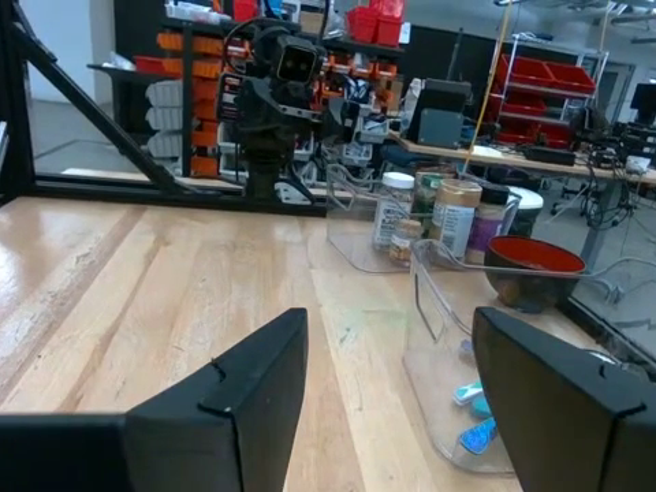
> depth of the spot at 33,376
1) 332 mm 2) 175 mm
1
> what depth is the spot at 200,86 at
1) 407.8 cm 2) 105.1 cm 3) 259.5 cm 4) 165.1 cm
3
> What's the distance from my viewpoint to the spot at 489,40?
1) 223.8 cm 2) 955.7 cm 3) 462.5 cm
3
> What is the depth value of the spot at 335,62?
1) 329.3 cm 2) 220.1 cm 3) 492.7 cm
2
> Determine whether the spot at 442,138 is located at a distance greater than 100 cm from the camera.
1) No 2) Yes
2
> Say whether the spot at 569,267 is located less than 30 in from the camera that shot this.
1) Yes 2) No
1
